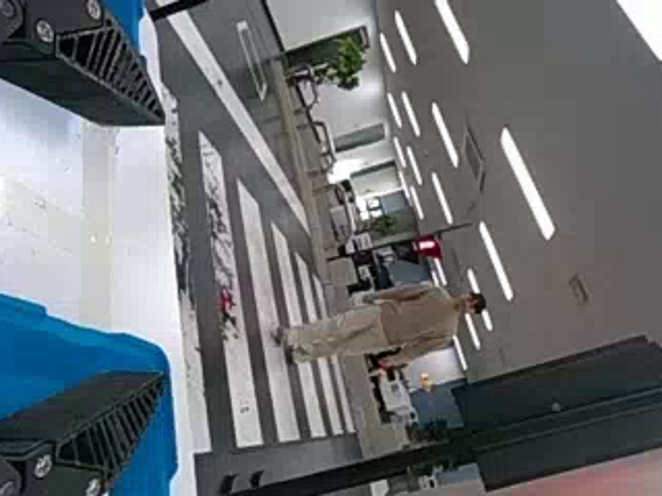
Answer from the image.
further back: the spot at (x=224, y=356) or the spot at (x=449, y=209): The spot at (x=449, y=209)
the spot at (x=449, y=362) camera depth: 33.9 feet
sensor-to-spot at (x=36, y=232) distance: 1.4 feet
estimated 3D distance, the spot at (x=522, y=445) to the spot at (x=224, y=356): 5.7 feet
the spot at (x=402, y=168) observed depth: 23.6 feet
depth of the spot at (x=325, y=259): 23.9 feet
